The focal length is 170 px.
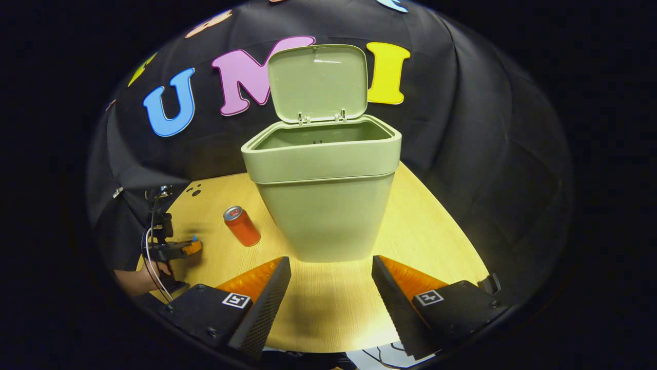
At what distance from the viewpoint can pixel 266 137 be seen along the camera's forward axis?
0.255 meters

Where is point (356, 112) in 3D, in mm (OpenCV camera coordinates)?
(59, -182, 301)

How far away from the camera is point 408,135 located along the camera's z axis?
1.940 ft

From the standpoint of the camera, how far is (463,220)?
1.861ft

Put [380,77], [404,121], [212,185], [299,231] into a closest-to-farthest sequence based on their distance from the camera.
[299,231] < [380,77] < [404,121] < [212,185]

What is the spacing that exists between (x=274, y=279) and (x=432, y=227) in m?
0.421

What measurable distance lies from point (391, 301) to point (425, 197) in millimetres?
484

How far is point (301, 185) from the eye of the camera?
0.618 ft

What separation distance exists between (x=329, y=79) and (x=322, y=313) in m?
0.510

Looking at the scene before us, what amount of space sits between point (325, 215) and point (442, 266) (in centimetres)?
31.4

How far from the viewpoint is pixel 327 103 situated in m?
0.289

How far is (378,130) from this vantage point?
0.802ft

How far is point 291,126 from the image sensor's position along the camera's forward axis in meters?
0.311

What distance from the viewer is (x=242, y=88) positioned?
382 mm

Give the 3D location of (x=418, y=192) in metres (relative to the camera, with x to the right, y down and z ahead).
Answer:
(0.303, 0.012, 0.494)

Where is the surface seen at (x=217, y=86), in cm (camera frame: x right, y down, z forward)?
(-37.9, -40.3, 34.6)

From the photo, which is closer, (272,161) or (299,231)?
(272,161)

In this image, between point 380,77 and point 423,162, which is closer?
point 380,77

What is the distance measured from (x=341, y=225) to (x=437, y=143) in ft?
2.216

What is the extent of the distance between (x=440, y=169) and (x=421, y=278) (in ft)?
2.422

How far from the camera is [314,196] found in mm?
200

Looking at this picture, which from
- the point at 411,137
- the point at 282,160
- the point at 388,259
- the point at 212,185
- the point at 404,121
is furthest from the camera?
the point at 212,185
